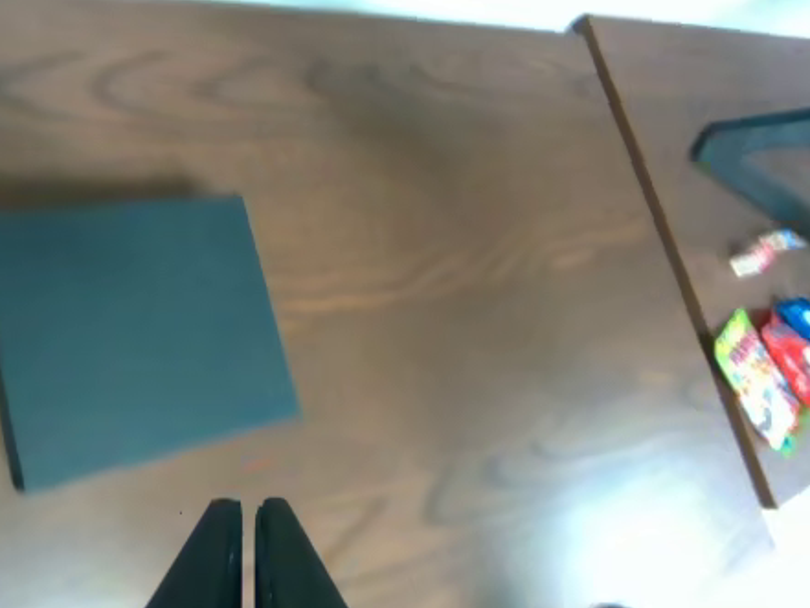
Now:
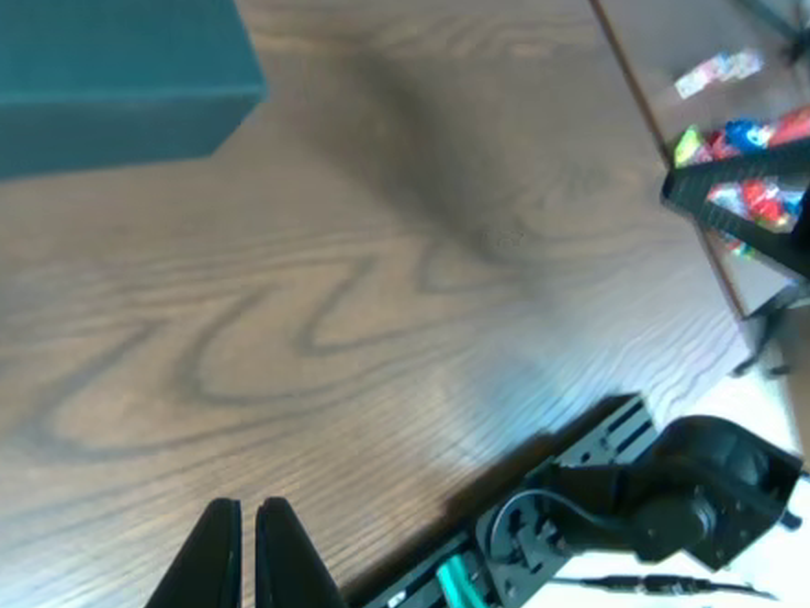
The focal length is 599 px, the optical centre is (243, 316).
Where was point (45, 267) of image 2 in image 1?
[120, 539]
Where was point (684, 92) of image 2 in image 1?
[740, 270]
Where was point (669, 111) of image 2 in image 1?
[717, 294]
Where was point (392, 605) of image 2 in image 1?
out of view
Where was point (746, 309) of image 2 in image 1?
[776, 500]
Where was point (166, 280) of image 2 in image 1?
hidden
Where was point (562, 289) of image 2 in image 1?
[571, 505]
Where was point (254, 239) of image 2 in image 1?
[285, 494]
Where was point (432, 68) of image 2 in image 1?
[466, 301]
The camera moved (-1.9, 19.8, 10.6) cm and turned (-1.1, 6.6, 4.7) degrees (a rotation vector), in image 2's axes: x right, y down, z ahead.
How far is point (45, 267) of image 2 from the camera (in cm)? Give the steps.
Same point in image 1: (120, 539)
Lens distortion: small
Corrected for the turn = (120, 539) rotated by (1.1, -6.6, -4.7) degrees = (66, 545)
Disparity in y = 545 - 267 = 278 px
Pixels from centre = 545 - 316 = 229 px
Depth = (focal length · move down - pixels from centre · move ahead) / disparity = (599 · 19.8 - 229 · 10.6) / 278 = (11860.2 - 2427.4) / 278 = 9432.8 / 278 = 33.9 cm
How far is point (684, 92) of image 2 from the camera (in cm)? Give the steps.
Same point in image 1: (740, 270)
Lens distortion: small
Corrected for the turn = (740, 270) rotated by (1.1, -6.6, -4.7) degrees = (629, 228)
Disparity in y = 228 - 92 = 136 px
Pixels from centre = 228 - 316 = -88 px
Depth = (focal length · move down - pixels from centre · move ahead) / disparity = (599 · 19.8 - (-88) · 10.6) / 136 = (11860.2 - (-932.8)) / 136 = 12793 / 136 = 94.1 cm
